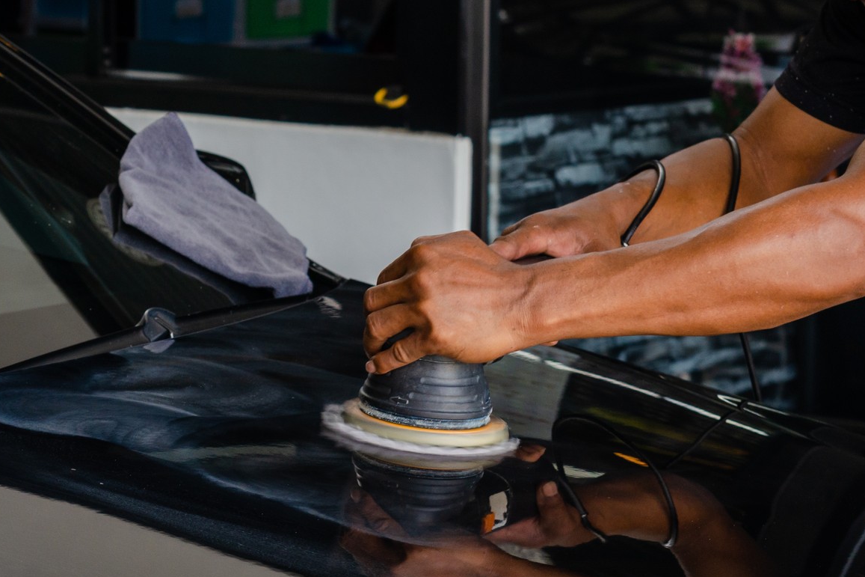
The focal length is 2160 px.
> The folded cloth at [205, 213] is how far from the camera, in feet?
7.1
